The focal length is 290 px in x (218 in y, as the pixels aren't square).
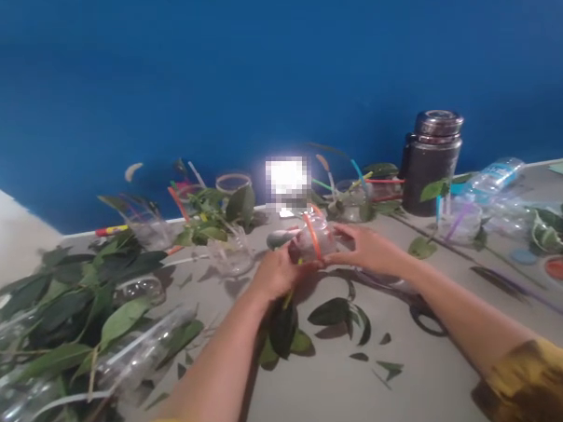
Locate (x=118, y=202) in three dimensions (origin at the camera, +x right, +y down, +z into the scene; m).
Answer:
(-0.288, -0.024, 0.558)

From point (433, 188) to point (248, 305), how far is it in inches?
14.36

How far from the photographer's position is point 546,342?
0.302 meters

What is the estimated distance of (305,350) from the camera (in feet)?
1.342

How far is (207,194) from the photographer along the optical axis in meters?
0.535

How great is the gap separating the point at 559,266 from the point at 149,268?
63.3cm

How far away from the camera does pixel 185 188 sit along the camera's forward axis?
1.968 feet

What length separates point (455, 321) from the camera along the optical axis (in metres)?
0.356

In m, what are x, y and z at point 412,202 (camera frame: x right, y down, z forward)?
(0.263, -0.024, 0.573)

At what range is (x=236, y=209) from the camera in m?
0.460

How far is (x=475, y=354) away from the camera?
1.135 ft

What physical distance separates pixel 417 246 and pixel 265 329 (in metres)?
0.296

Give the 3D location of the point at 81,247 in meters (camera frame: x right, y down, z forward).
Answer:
(-0.399, 0.092, 0.658)

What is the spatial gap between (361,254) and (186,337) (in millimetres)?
281

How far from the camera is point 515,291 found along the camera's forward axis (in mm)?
423

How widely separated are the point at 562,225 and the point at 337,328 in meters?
0.472

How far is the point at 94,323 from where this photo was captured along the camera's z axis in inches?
17.44

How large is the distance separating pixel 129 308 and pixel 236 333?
0.161 metres
